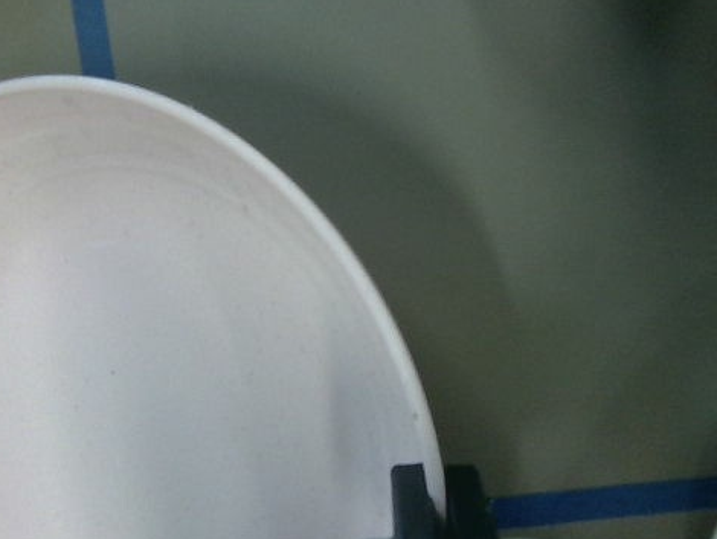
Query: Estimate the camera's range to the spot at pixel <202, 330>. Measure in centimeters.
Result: 21.1 centimetres
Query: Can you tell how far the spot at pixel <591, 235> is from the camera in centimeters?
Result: 20.7 centimetres
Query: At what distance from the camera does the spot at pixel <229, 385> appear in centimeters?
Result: 21.0 centimetres
